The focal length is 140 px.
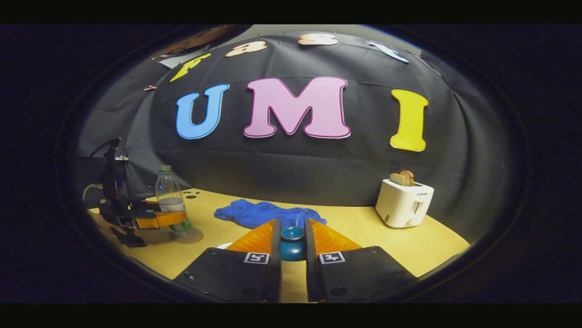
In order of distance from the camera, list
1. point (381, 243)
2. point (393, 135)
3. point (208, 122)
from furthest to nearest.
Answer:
point (208, 122) → point (393, 135) → point (381, 243)

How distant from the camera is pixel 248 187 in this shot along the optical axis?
54.0cm

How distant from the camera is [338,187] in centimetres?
48.0

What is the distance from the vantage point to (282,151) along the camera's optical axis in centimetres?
46.2

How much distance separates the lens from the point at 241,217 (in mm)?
358

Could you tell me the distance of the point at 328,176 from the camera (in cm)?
47.0

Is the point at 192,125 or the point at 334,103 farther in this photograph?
the point at 192,125

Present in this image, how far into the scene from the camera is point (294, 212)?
16.93 inches

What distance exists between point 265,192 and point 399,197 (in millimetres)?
476

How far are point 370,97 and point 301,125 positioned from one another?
29.3 centimetres

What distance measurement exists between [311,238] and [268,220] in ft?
1.01

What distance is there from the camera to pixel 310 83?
360 mm

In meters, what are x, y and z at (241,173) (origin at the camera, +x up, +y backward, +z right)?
(0.007, -0.521, -0.196)

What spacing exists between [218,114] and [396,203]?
0.72 m

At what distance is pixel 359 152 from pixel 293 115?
262 mm

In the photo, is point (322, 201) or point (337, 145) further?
point (322, 201)

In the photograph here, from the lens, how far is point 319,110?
1.285 ft

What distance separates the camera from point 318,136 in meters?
0.42

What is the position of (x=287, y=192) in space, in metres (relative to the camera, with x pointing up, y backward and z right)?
(-0.075, -0.518, -0.016)

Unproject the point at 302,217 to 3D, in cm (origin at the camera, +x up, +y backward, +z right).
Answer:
(-13.7, -38.0, 3.2)

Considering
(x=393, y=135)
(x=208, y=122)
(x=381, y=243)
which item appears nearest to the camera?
(x=381, y=243)

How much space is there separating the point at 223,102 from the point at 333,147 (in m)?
0.47
